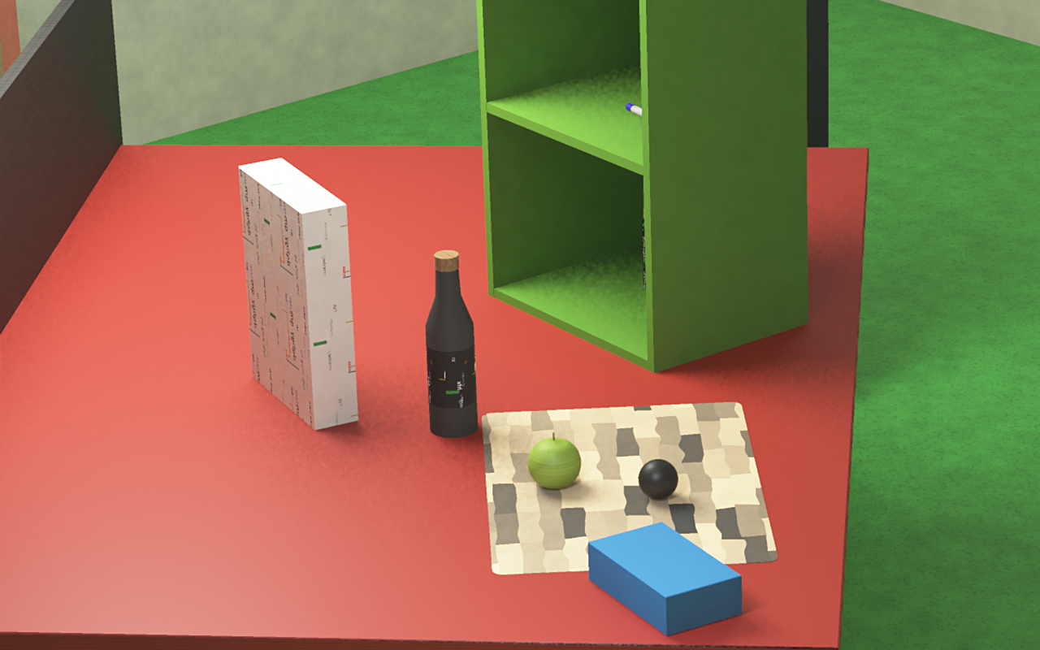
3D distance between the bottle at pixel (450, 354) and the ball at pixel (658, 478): 0.34 meters
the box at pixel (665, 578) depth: 3.97 meters
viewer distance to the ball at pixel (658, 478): 4.25 meters
